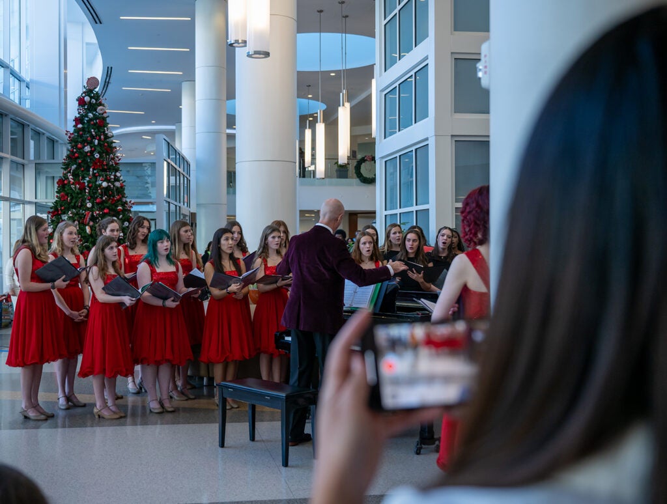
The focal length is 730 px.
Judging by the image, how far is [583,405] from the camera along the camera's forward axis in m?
0.54

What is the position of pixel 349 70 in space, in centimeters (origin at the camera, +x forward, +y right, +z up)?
(2375, 52, 596)

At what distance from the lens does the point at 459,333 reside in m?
0.80

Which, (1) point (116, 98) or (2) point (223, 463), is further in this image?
(1) point (116, 98)

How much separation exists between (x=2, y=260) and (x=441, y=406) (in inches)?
634

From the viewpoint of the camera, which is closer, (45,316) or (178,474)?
(178,474)

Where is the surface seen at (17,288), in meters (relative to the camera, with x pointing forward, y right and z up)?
(6.73, -2.93, -0.34)

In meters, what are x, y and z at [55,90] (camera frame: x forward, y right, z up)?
(18.48, -7.10, 4.11)

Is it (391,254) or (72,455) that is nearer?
(72,455)

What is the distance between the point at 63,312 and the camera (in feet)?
22.3

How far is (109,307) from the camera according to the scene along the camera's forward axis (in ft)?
21.2

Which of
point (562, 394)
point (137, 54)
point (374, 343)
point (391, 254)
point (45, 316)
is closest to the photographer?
point (562, 394)

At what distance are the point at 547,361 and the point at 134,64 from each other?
80.7 ft

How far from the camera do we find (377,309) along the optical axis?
597 centimetres

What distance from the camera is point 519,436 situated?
564 millimetres

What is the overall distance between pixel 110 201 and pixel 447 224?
6028 millimetres

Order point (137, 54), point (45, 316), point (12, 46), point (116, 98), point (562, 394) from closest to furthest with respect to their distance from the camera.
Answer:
point (562, 394) < point (45, 316) < point (12, 46) < point (137, 54) < point (116, 98)

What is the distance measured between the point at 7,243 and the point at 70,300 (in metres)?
9.31

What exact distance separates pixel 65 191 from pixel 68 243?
19.3ft

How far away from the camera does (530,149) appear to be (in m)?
0.62

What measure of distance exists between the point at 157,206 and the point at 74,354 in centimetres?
1098

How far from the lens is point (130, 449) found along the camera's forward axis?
18.1 feet

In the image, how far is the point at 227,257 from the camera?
7.10 meters
